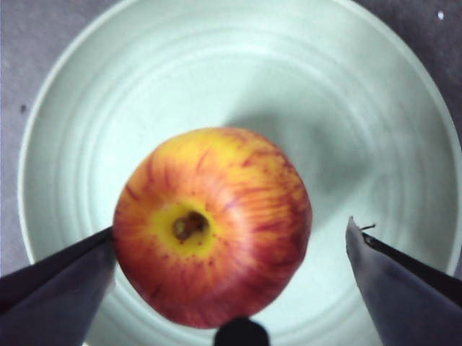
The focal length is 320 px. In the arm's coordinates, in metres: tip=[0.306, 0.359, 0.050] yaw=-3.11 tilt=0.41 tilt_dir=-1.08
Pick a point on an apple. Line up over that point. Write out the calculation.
Apple: at (212, 216)
Going straight down, the gripper lands at: (236, 234)
Error right in the picture: about -0.001 m
Error up in the picture: about 0.013 m
Picture right, in the arm's axes = (cos(yaw), sin(yaw)) = (cos(-3.11), sin(-3.11)) = (-1.000, -0.032)
Picture up, in the arm's axes = (-sin(yaw), cos(yaw)) = (0.032, -1.000)
Move = error right * picture right + error up * picture up = -0.001 * (-1.000, -0.032) + 0.013 * (0.032, -1.000) = (0.001, -0.013) m
New position = tip + move = (0.306, 0.359) + (0.001, -0.013) = (0.307, 0.346) m
Length of the move = sqrt(0.001^2 + (-0.013)^2) = 0.013 m
Lined up before the move (within 0.02 m)? 0.013 < 0.02, so yes
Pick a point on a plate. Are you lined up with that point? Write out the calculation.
Plate: at (310, 73)
Going straight down, the gripper lands at: (236, 234)
Error right in the picture: about 0.029 m
Error up in the picture: about 0.072 m
Picture right, in the arm's axes = (cos(yaw), sin(yaw)) = (cos(-3.11), sin(-3.11)) = (-1.000, -0.032)
Picture up, in the arm's axes = (-sin(yaw), cos(yaw)) = (0.032, -1.000)
Move = error right * picture right + error up * picture up = 0.029 * (-1.000, -0.032) + 0.072 * (0.032, -1.000) = (-0.027, -0.073) m
New position = tip + move = (0.306, 0.359) + (-0.027, -0.073) = (0.279, 0.286) m
Length of the move = sqrt((-0.027)^2 + (-0.073)^2) = 0.078 m
Lined up (within 0.02 m)? 0.078 >= 0.02, so no
